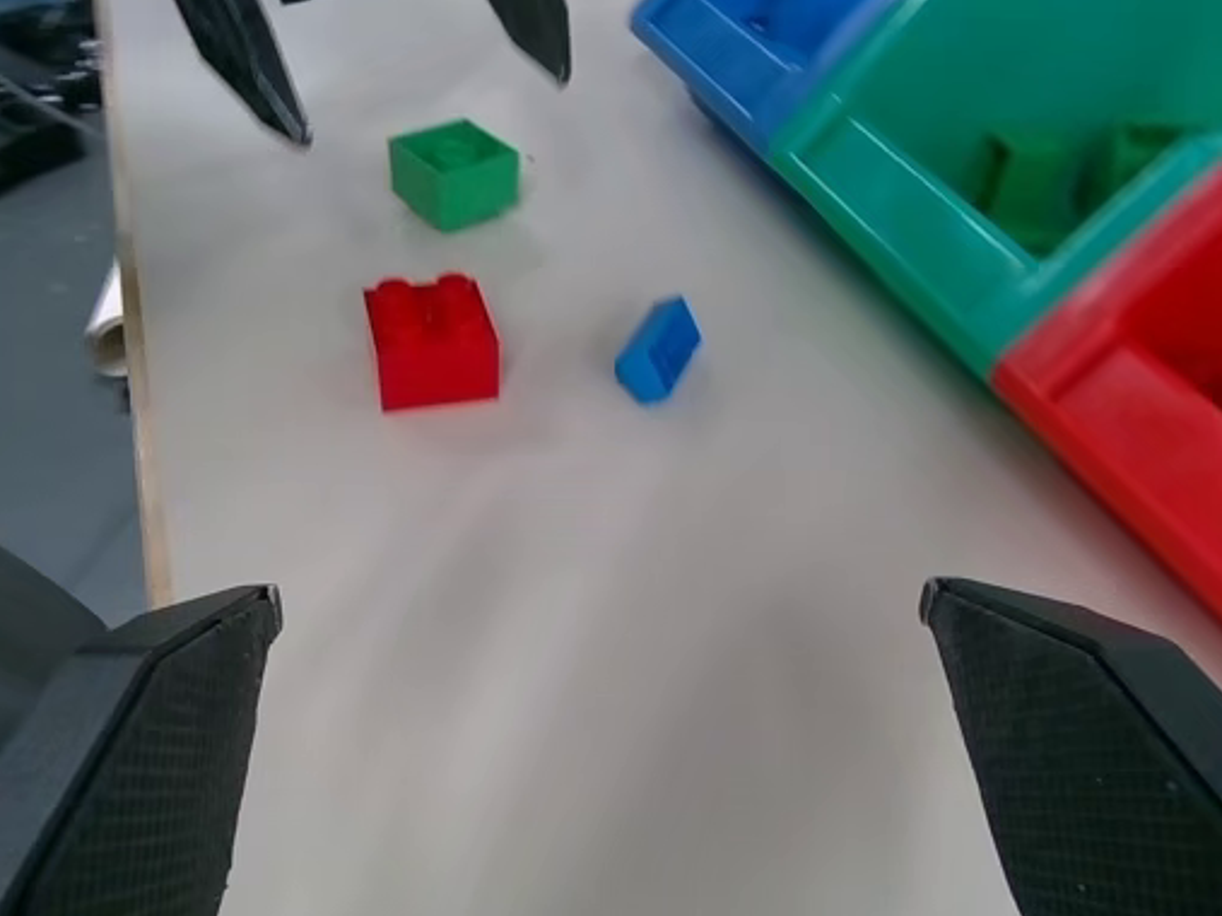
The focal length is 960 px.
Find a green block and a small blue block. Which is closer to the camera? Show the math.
Green block: pixel (456, 174), depth ≈ 29.2 cm
Small blue block: pixel (664, 343), depth ≈ 25.2 cm
Compare the depths: 25.2 < 29.2
Closer to the camera: small blue block
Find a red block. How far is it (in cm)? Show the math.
Location: (435, 333)
Endpoints: (375, 346), (495, 332)
Size in pixels = √((495 − 375)² + (346 − 332)²) = 121 px
Physical size ≈ 3.0 cm
Depth = focal length × physical size / size in pixels = 960 × 3.0 / 121 = 23.8 cm
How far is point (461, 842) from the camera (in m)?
0.169
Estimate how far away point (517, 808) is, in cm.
17.4
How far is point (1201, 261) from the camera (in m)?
0.208
